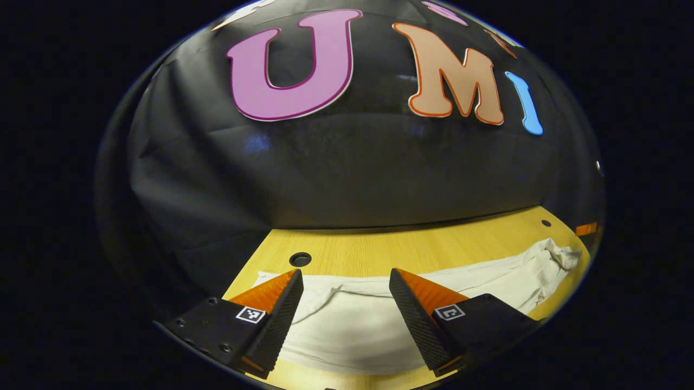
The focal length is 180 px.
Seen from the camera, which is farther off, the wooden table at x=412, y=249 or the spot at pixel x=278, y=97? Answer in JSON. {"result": "wooden table at x=412, y=249"}
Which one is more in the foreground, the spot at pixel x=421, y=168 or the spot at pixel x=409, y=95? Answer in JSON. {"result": "spot at pixel x=409, y=95"}
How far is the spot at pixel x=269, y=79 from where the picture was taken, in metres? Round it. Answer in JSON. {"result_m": 0.24}
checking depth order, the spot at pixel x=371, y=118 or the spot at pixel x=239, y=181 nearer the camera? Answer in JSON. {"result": "spot at pixel x=371, y=118"}
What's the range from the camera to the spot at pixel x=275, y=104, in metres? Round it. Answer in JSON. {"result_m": 0.28}
